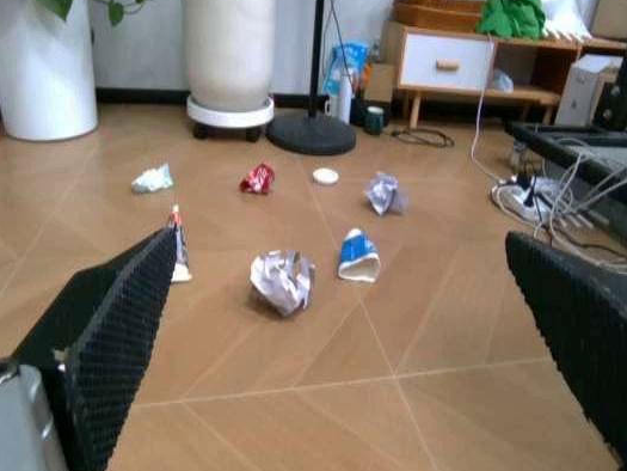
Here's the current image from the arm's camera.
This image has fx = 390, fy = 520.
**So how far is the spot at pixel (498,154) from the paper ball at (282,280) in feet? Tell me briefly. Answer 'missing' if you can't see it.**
4.9 ft or so.

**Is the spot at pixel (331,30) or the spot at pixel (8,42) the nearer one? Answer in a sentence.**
I'd say the spot at pixel (8,42).

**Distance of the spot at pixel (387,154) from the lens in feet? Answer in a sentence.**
Its depth is about 5.7 ft.

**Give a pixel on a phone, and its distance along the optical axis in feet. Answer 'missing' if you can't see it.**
missing

